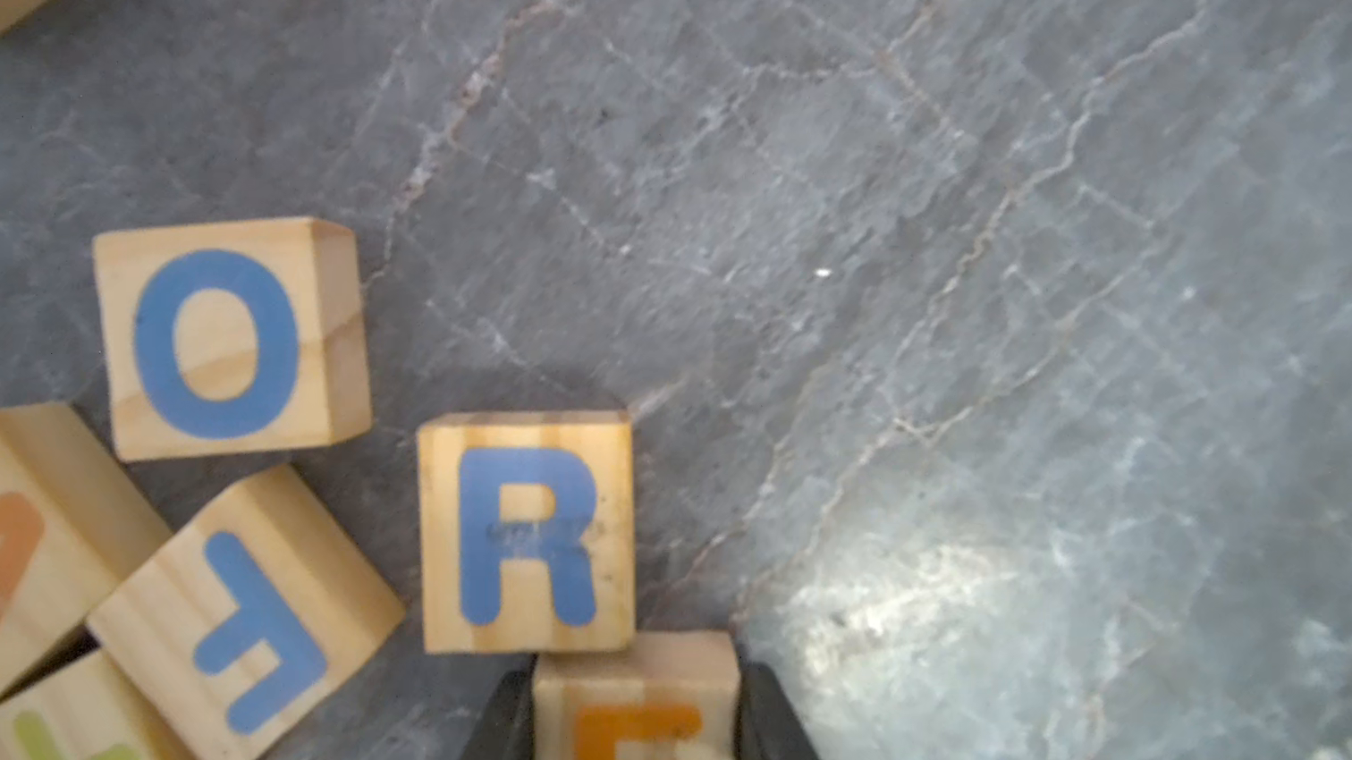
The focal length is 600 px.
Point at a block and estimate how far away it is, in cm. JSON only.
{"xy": [252, 615], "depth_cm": 8.3}
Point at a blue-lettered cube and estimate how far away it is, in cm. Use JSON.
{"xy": [520, 477], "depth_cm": 8.2}
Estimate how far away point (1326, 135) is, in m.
0.09
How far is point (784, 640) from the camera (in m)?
0.10
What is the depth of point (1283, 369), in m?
0.09
